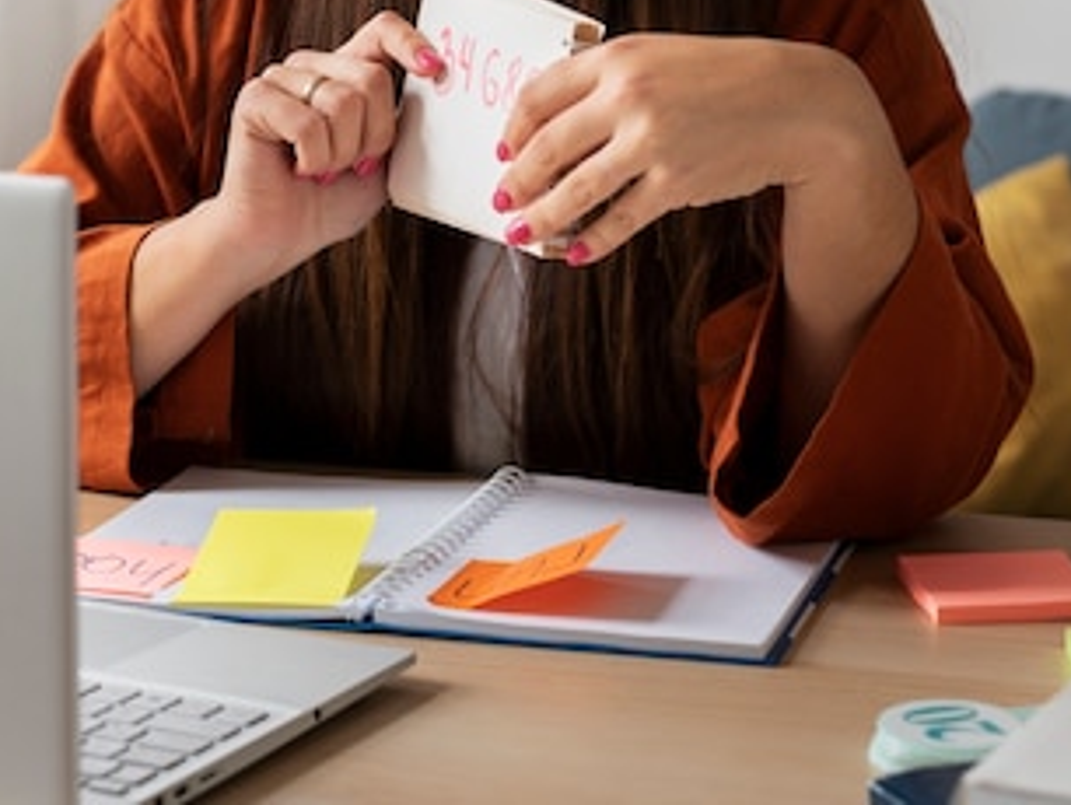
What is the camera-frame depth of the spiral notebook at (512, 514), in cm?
137.2
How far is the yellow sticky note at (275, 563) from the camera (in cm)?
136.2
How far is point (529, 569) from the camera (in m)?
1.313
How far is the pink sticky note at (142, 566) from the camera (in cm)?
136.5
